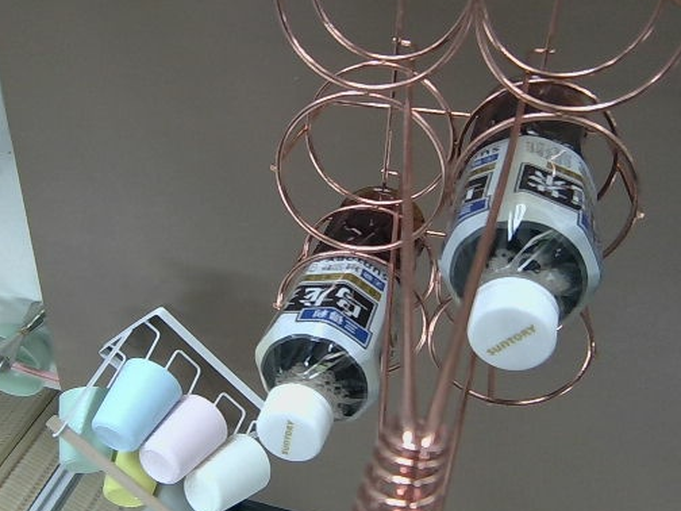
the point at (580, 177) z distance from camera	12 inches
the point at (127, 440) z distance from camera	25 inches
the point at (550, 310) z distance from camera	10 inches
